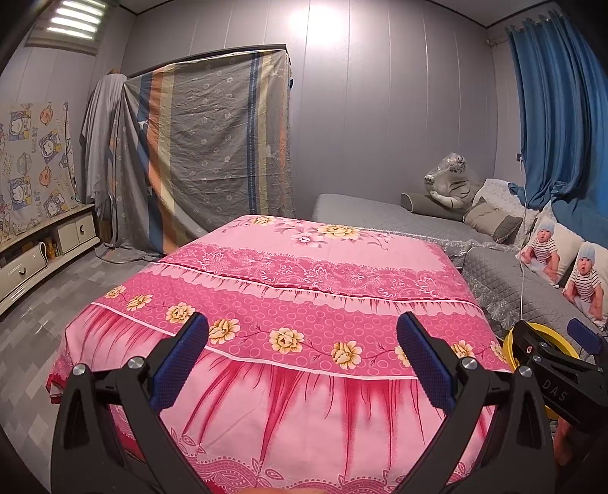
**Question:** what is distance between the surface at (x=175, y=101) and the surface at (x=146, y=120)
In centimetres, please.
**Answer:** Approximately 31.3 cm.

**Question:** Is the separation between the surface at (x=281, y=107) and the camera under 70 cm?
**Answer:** No.

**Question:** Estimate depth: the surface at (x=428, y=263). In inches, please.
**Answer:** Approximately 21.0 in.

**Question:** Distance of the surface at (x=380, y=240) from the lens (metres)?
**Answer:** Approximately 0.674 m.

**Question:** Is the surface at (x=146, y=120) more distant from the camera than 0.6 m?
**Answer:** Yes.

